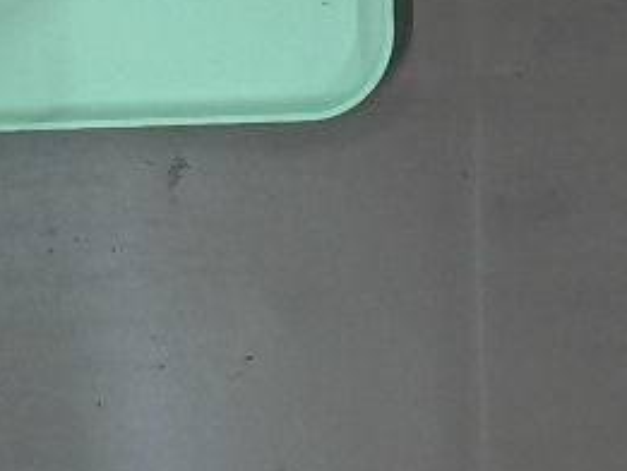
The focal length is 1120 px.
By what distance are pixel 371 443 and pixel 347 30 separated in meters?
0.172

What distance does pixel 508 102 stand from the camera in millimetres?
450

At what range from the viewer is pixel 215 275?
471mm

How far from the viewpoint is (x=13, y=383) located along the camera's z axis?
19.11 inches

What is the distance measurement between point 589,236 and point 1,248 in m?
0.243

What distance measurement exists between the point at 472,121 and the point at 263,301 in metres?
0.114

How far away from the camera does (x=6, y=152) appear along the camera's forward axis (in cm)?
47.3

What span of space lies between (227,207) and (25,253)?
8.6cm

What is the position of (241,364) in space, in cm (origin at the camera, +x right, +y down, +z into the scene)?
(-3.0, 5.4, 47.5)

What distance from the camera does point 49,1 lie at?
1.512ft

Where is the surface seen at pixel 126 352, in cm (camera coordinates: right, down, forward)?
(-7.9, 4.9, 47.9)

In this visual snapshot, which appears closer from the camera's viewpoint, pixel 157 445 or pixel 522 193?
pixel 522 193

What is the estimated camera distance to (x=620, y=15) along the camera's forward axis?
0.441 m

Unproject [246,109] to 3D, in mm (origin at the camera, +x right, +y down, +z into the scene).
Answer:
(-26, -50, 459)

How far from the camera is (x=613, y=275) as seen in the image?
455 mm

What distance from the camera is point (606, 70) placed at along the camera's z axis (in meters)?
0.445

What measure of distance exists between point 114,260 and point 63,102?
0.218ft

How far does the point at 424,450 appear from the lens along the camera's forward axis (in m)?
0.472

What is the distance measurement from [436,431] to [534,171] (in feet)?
0.385
